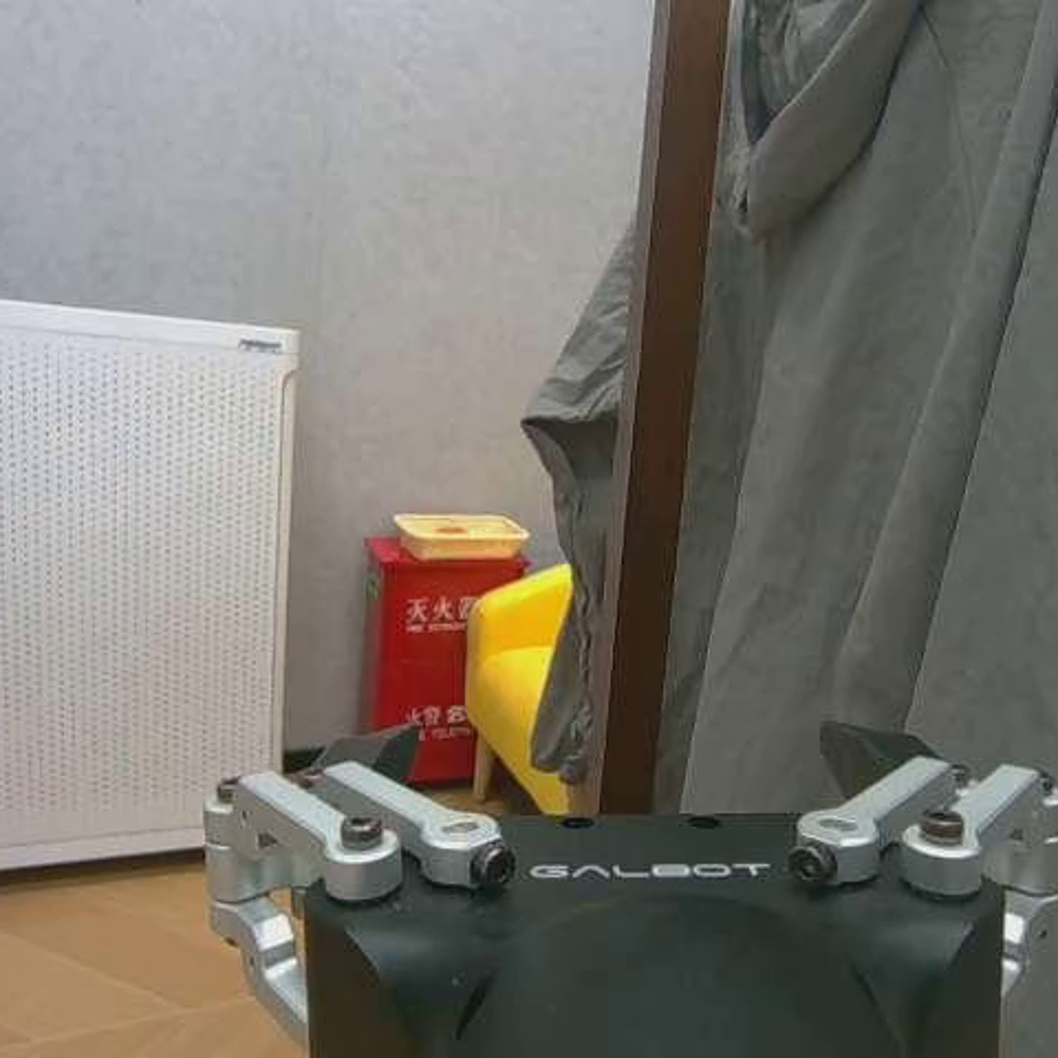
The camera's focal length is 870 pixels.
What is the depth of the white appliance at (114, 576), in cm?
151.9
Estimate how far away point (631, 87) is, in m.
2.051
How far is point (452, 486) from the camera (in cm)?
207.1
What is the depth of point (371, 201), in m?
1.866
